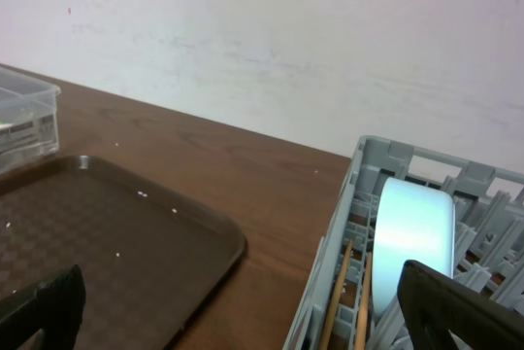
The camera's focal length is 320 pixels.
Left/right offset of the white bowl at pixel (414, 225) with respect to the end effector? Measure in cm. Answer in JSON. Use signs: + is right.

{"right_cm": 12.6}

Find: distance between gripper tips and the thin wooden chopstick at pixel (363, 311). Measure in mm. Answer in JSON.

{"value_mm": 225}

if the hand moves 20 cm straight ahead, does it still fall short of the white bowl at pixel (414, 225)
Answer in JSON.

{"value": false}

